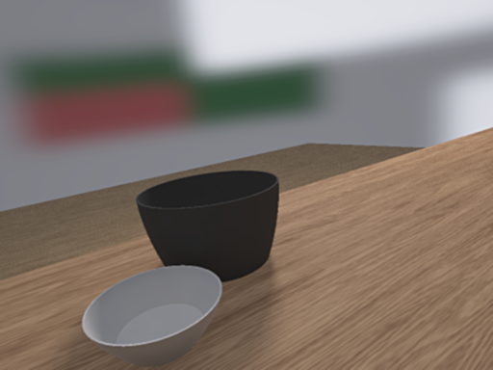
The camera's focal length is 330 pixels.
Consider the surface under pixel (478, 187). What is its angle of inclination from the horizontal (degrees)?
0 deg
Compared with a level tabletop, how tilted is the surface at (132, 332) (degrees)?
0 deg
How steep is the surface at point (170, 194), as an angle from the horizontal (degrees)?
84 deg
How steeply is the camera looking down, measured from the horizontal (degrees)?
14 deg
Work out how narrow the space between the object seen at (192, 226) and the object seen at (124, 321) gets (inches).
0.7 inches
